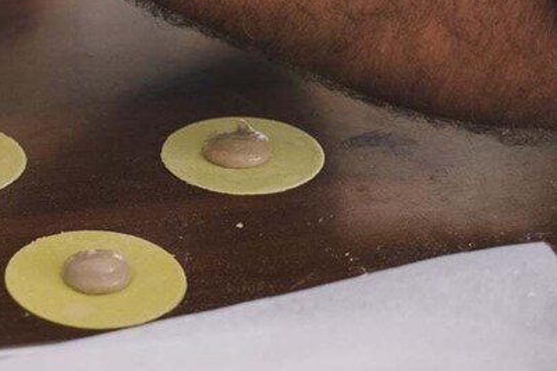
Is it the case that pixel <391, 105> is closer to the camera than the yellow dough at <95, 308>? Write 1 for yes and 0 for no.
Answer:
0
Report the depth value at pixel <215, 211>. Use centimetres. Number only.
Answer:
83.1
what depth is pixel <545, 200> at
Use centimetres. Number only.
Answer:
84.0
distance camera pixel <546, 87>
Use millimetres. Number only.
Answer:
861
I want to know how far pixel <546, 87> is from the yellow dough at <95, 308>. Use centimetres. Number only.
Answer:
23.5
